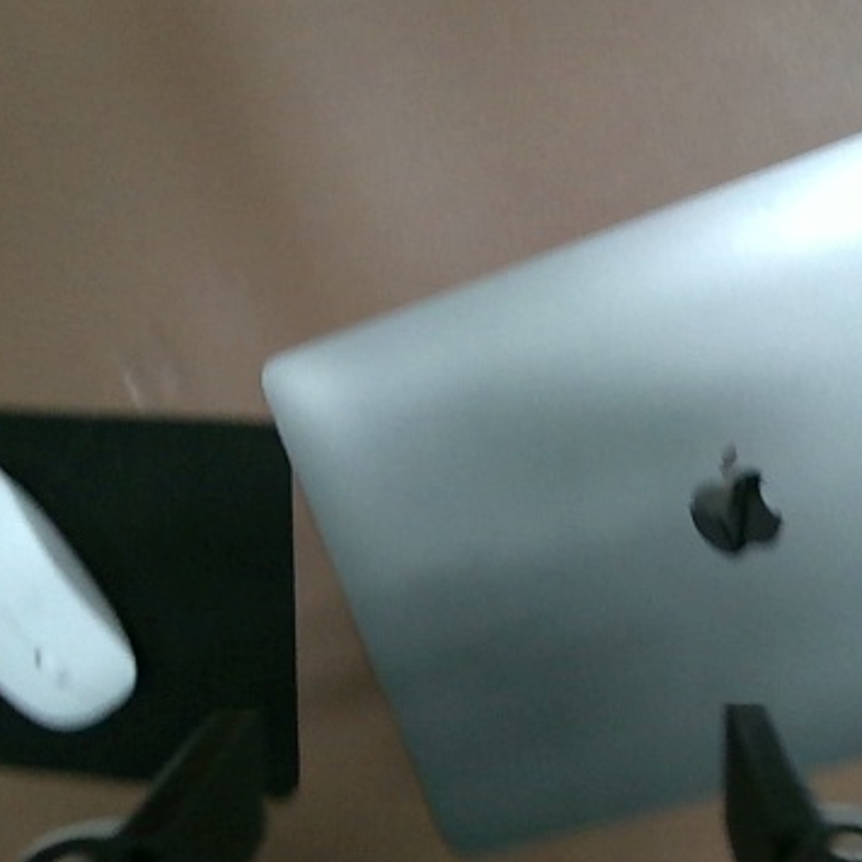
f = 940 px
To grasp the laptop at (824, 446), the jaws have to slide right.
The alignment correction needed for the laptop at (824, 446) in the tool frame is 10.4cm right and 2.6cm up.
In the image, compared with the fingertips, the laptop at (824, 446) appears higher.
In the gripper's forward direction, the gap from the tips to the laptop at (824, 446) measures 16.7cm.
